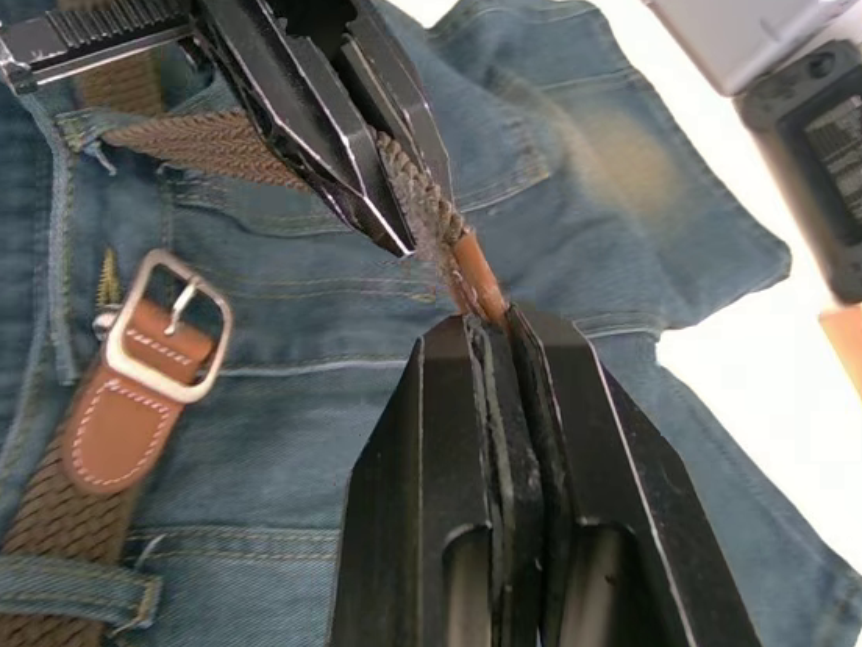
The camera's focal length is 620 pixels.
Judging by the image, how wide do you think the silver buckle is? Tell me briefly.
For the silver buckle, the width is 1.5 inches.
